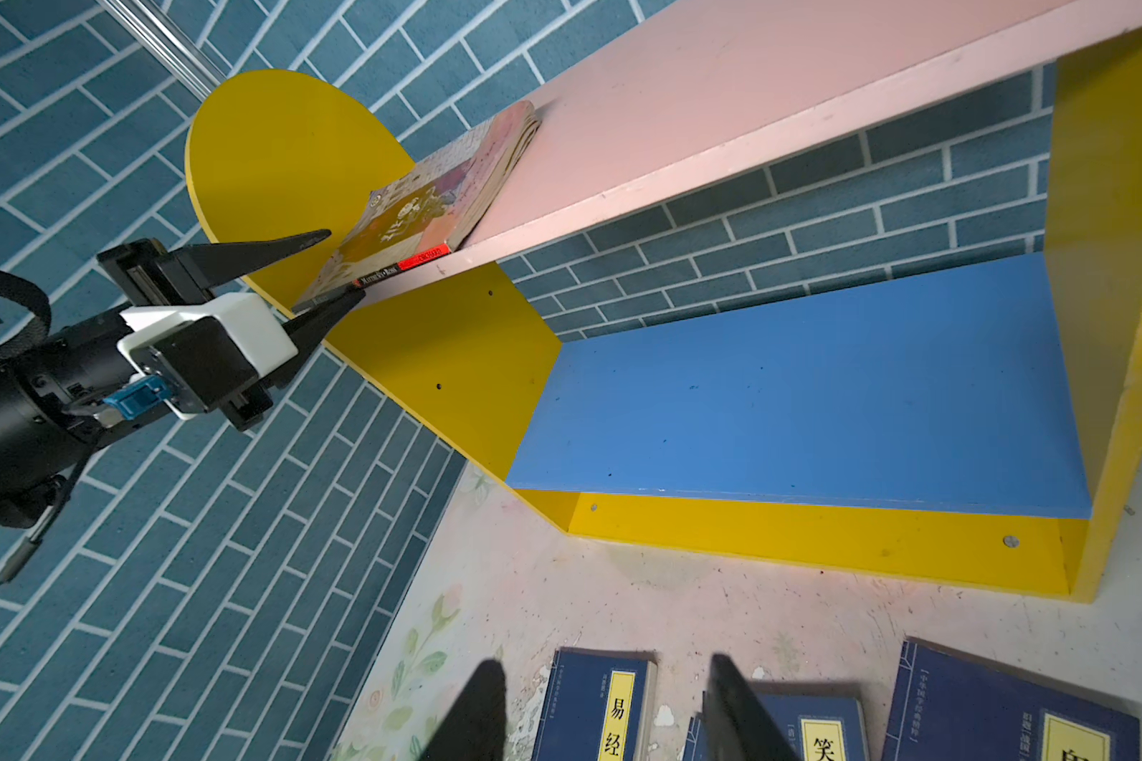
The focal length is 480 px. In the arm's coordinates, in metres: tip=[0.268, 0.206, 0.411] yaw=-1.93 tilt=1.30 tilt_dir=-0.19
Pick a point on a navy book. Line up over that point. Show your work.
Navy book: pixel (993, 744)
Spot straight below the gripper: below the picture
Offset right in the picture ≈ 0.083 m
Offset up in the picture ≈ 0.052 m
Picture right, in the arm's axes = (cos(yaw), sin(yaw)) = (cos(-1.93), sin(-1.93)) = (-0.352, -0.936)
Picture up, in the arm's axes = (-sin(yaw), cos(yaw)) = (0.936, -0.352)
Move = offset right · picture right + offset up · picture up = 0.083 · (-0.352, -0.936) + 0.052 · (0.936, -0.352) = (0.019, -0.096) m
New position = tip + move = (0.268, 0.206) + (0.019, -0.096) = (0.287, 0.110) m
Length of the move = √(0.019² + (-0.096)²) = 0.098 m
Lined up already (within 0.02 m)? 0.098 ≥ 0.02, so no
